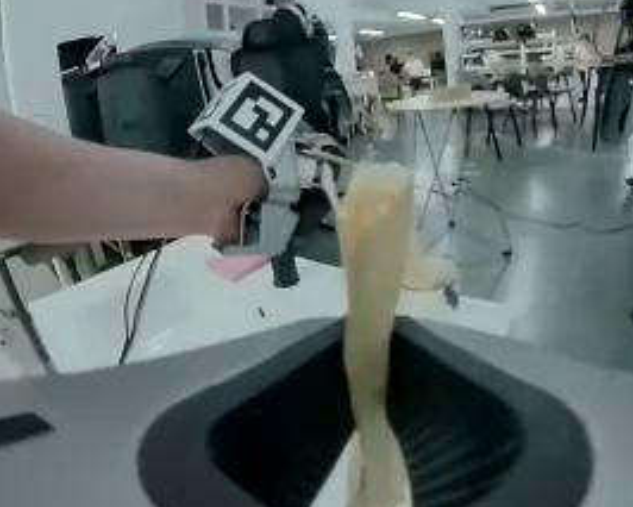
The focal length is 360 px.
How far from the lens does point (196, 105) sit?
1.609 m

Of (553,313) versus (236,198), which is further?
(553,313)

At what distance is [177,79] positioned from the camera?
1496mm

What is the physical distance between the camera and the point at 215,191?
310 mm

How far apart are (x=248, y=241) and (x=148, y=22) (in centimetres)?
303.1

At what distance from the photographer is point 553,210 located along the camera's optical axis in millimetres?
1616

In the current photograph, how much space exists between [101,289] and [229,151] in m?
0.515

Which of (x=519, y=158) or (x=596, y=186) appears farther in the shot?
(x=519, y=158)

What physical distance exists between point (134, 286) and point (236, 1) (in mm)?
3139

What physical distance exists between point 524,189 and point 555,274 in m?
0.946

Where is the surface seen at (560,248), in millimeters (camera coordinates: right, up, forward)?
(1016, -33, 1327)

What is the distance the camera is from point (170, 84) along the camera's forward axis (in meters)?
1.474

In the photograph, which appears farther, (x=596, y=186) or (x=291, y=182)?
(x=596, y=186)

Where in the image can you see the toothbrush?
(370, 243)

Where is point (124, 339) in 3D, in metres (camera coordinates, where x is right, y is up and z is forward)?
(-0.286, -0.138, 0.543)

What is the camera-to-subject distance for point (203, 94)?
1.624 meters

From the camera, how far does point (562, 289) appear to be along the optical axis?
1.119m

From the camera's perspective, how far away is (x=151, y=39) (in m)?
2.481
